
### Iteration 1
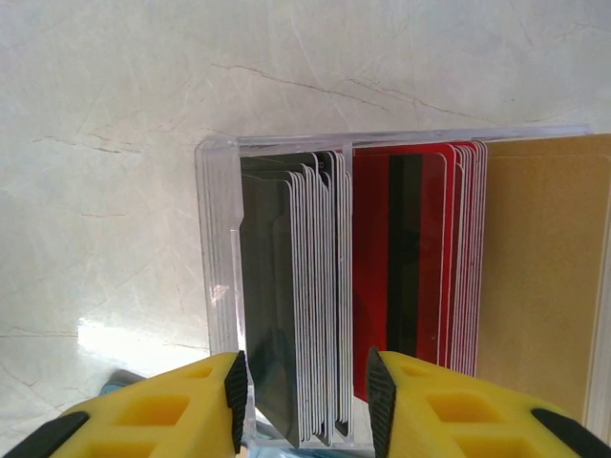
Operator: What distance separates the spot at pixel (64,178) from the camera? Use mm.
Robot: ~149 millimeters.
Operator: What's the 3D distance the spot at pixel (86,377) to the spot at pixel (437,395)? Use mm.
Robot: ~156 millimeters.

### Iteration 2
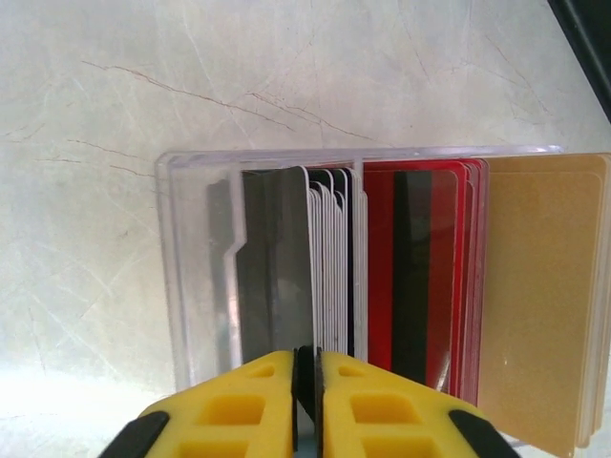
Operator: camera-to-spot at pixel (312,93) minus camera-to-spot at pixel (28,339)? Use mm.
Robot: ~25 millimeters.
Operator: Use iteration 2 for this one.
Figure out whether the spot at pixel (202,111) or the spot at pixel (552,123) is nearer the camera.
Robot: The spot at pixel (202,111).
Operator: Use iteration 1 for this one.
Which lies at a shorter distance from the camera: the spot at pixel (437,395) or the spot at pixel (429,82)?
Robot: The spot at pixel (437,395).
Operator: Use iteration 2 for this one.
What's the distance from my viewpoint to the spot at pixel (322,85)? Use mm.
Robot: ~150 millimeters.
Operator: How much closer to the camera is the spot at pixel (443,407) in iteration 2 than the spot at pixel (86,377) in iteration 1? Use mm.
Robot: 101 millimeters.
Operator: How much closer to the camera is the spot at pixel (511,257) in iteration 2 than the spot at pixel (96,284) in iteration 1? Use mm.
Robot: 30 millimeters.
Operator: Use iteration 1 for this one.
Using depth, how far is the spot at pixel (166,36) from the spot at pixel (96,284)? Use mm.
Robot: ~105 millimeters.
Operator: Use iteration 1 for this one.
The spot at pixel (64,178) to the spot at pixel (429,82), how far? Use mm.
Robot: ~155 millimeters.
